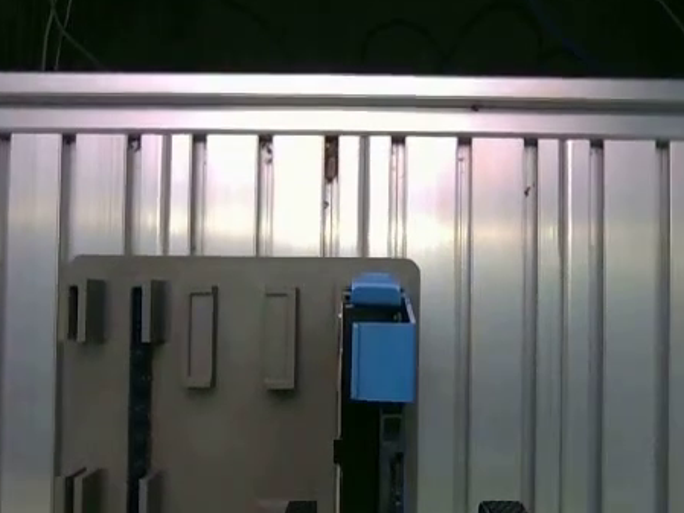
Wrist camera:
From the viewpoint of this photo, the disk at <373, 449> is 7.9 inches away.
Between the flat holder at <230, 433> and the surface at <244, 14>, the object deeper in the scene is the surface at <244, 14>.
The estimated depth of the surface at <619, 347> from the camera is 13.9 inches.
